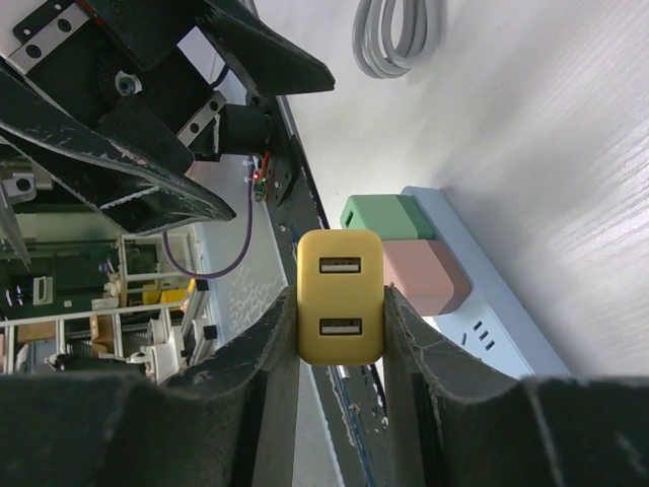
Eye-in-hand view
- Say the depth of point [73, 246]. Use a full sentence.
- The range from the camera to point [73, 246] is 468.8 cm.
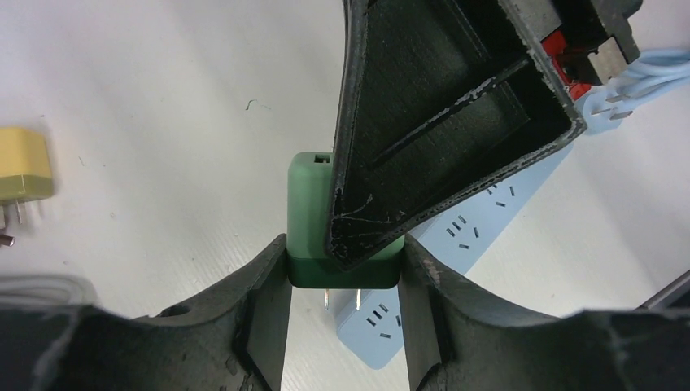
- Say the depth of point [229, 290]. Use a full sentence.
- The range from the camera to point [229, 290] is 8.8 cm.
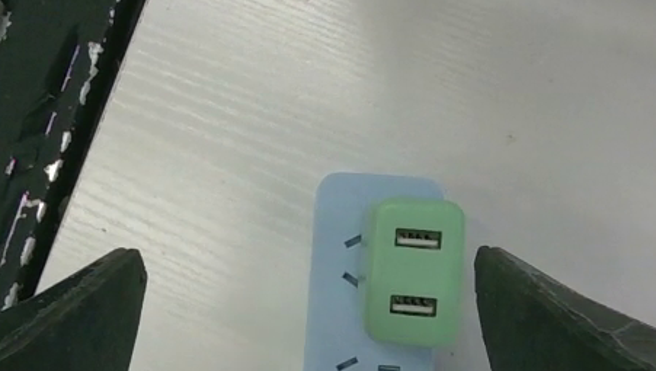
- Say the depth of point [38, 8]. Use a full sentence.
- The range from the camera to point [38, 8] is 24.3 cm.
